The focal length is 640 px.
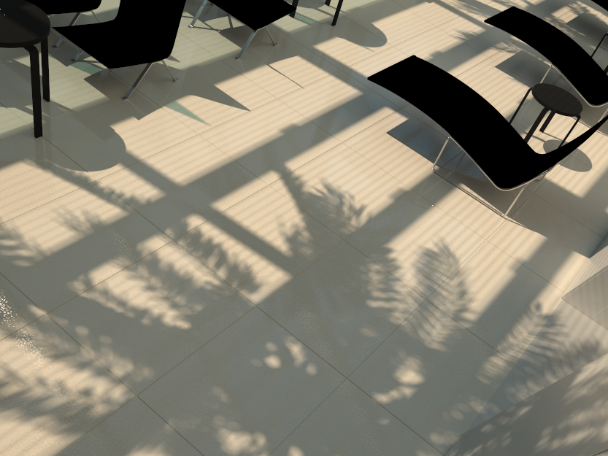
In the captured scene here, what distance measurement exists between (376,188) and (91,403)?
3338 mm

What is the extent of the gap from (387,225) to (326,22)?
3.58 metres

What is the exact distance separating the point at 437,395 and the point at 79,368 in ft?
7.79

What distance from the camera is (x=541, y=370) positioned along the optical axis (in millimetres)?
4765

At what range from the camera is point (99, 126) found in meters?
5.50

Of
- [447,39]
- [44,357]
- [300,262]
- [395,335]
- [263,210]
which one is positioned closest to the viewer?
[44,357]

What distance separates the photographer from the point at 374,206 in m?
5.72

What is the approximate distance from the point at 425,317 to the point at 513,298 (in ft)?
3.03

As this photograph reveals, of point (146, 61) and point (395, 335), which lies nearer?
point (395, 335)

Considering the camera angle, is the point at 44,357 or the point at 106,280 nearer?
the point at 44,357

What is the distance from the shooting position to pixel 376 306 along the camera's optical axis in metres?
4.80

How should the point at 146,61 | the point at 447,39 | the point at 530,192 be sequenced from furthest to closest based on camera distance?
the point at 447,39 > the point at 530,192 > the point at 146,61

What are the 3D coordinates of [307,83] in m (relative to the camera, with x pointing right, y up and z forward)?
(0.03, 1.47, 7.00)

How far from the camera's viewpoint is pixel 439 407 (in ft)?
13.9

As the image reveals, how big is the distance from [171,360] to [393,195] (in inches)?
111

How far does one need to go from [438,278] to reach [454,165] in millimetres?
1728

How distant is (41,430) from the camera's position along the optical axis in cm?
332

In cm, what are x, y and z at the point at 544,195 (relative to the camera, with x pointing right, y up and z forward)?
(240, 31, 664)

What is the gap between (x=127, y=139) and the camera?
5.47 m

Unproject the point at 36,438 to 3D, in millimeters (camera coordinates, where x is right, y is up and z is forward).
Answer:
(-1466, -1137, 3282)

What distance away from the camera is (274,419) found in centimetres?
380

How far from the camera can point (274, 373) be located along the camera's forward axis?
4.06 metres

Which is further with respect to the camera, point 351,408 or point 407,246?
point 407,246
